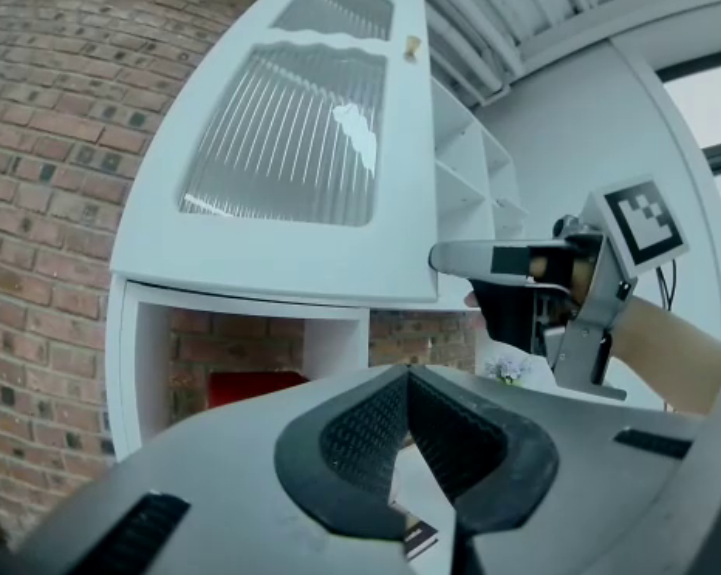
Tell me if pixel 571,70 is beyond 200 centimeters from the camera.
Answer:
No
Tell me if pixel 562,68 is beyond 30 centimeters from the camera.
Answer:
Yes
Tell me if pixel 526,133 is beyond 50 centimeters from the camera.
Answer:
Yes
